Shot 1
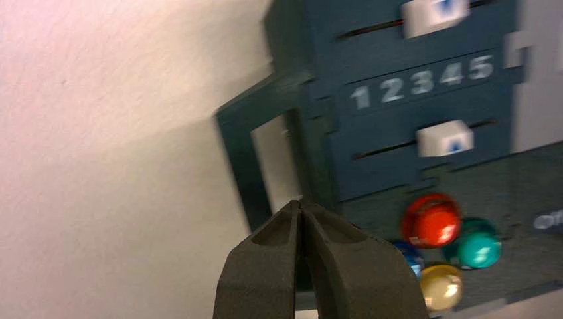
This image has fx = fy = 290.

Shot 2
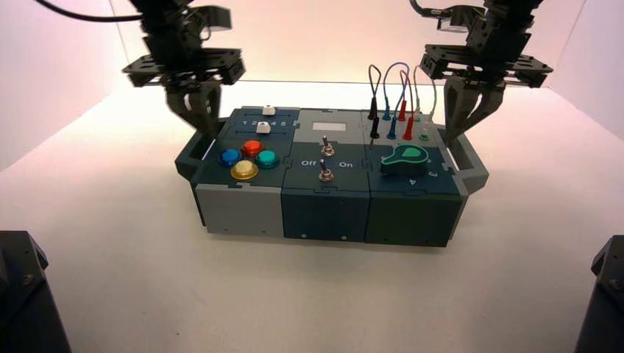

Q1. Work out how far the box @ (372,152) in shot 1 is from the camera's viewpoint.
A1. 143 millimeters

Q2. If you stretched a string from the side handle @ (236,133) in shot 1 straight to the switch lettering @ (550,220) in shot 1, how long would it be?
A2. 193 millimeters

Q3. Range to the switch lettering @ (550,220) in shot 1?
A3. 172 millimeters

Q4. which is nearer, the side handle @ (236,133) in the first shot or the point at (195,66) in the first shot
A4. the side handle @ (236,133) in the first shot

